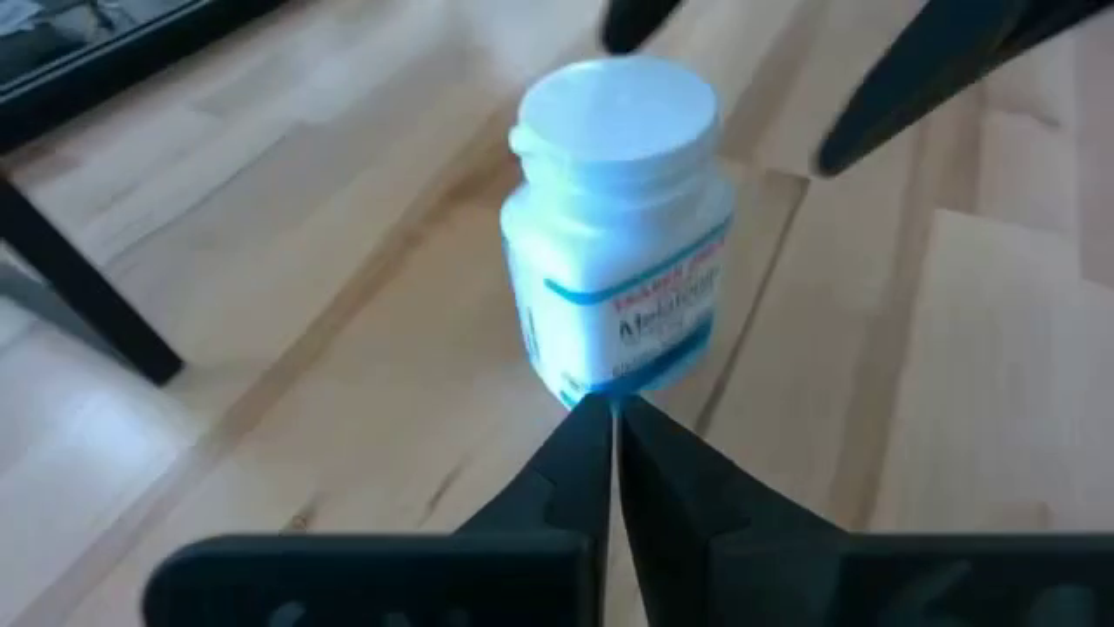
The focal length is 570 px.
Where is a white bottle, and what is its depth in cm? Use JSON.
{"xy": [620, 208], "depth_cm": 10.6}
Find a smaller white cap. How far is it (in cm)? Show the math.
Location: (617, 115)
Opposite edges: (511, 135), (716, 106)
Size in the image = sqrt((716 - 511)^2 + (135 - 106)^2) = 207 px
True size: about 3.9 cm
Depth = focal length * true size / size in the image = 570 * 3.9 / 207 = 10.7 cm
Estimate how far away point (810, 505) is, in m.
0.140
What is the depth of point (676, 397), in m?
0.162
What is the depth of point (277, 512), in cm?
14.9
